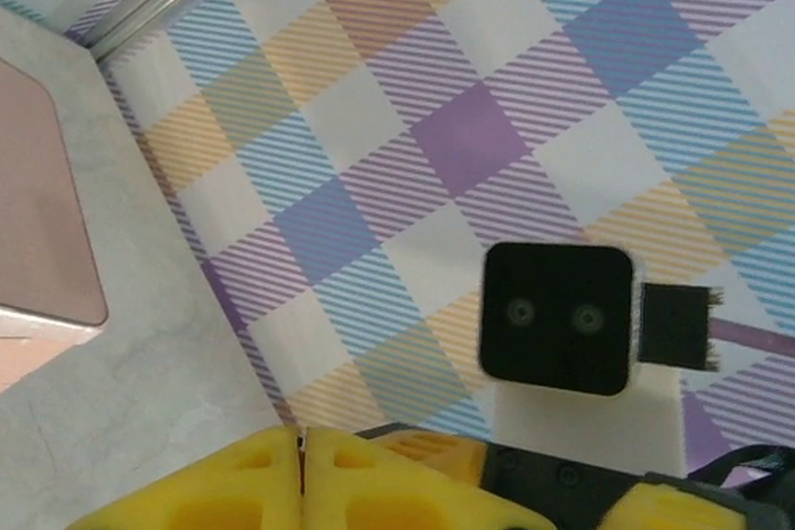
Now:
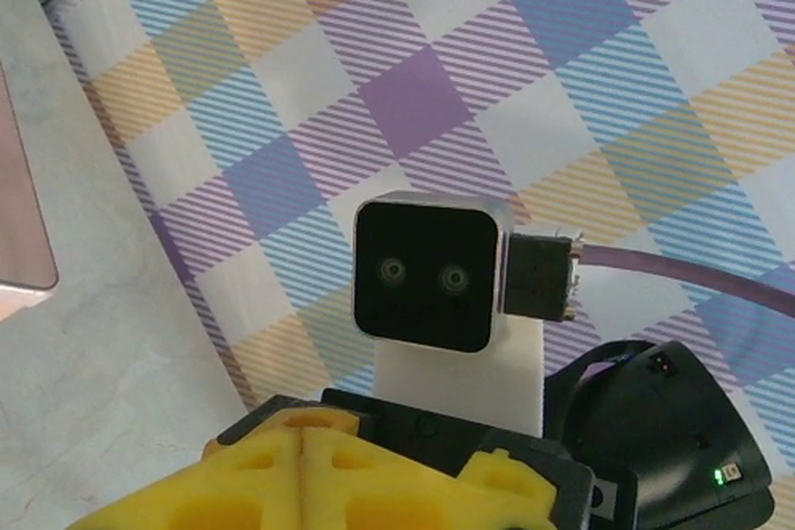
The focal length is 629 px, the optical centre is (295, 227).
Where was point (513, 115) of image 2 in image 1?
[573, 148]
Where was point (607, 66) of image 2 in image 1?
[672, 92]
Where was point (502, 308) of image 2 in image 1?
moved
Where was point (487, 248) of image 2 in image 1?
moved
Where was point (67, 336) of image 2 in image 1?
[118, 382]
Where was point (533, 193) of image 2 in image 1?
[604, 229]
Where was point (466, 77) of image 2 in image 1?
[522, 111]
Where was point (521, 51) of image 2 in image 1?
[578, 82]
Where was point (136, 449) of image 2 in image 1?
hidden
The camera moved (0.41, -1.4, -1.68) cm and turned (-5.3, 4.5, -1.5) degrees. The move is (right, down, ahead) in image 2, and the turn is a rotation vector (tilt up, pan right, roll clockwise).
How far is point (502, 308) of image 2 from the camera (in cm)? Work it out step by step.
Match in image 1: it moved, so can't triangulate
Depth: about 16.7 cm
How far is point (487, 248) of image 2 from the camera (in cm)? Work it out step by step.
Match in image 1: it moved, so can't triangulate
Depth: about 16.5 cm
